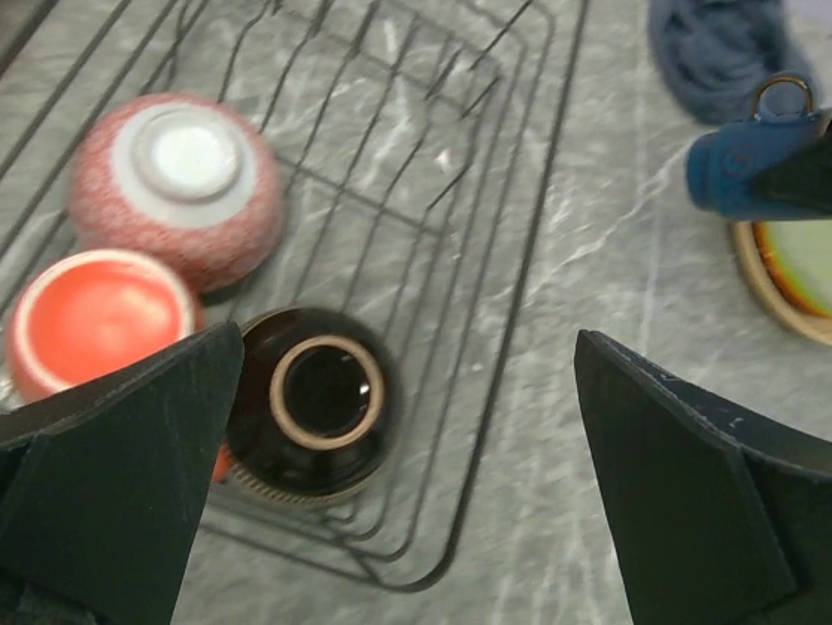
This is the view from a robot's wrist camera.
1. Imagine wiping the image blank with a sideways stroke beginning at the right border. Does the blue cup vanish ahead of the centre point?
yes
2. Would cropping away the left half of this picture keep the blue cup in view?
yes
